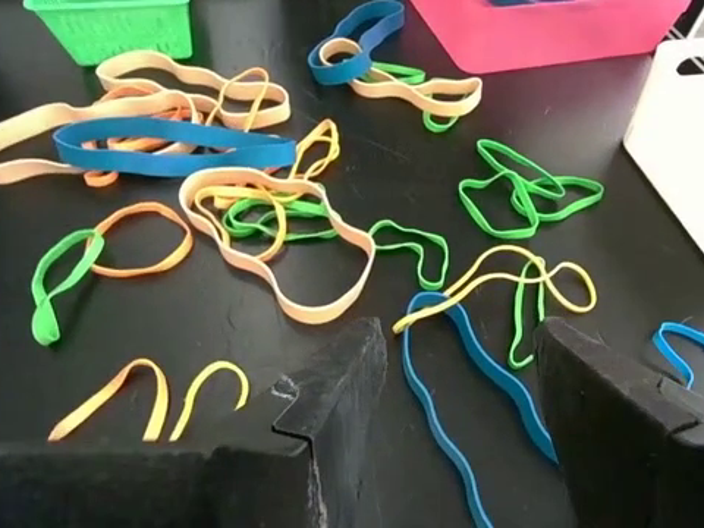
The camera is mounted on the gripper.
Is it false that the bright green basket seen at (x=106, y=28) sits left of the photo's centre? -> No
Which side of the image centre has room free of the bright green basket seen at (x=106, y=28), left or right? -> Right
